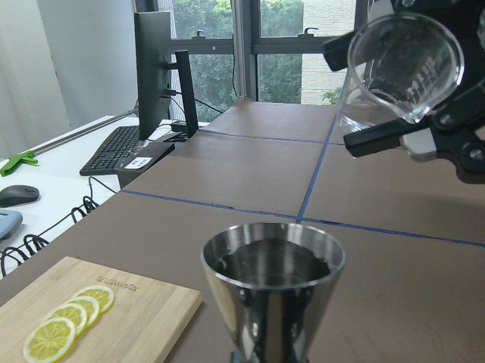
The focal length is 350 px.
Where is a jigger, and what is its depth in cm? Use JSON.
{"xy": [271, 272], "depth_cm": 15.4}
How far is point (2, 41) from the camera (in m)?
2.096
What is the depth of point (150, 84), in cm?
96.0
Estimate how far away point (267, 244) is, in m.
0.154
